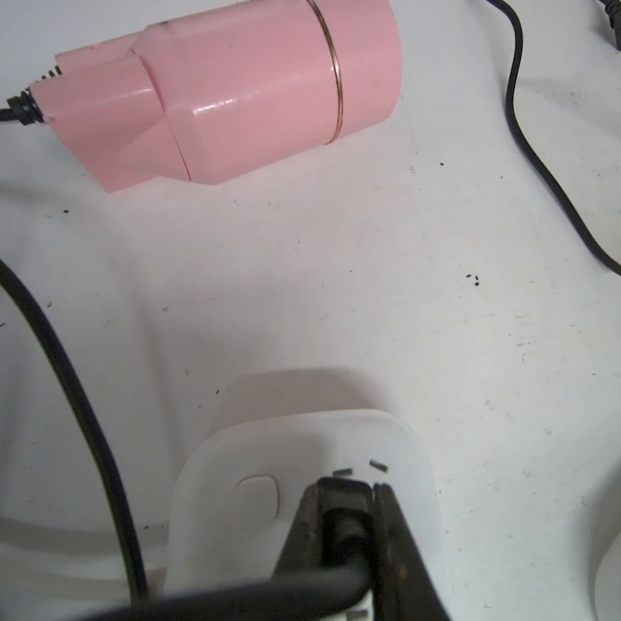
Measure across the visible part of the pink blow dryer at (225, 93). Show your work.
Actual span ~ 15.1 cm
Opposite edges: (57, 135), (400, 50)
Apparent span = sqrt((400 - 57)**2 + (135 - 50)**2) = 353 px
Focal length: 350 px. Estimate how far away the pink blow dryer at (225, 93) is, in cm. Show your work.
Depth = focal length * actual span / apparent span = 350 * 15.1 / 353 = 15.0 cm
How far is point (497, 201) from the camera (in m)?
0.223
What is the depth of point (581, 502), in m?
0.170
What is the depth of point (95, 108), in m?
0.132
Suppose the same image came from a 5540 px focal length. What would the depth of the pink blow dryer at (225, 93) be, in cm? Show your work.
Depth = focal length * actual span / apparent span = 5540 * 15.1 / 353 = 237.0 cm
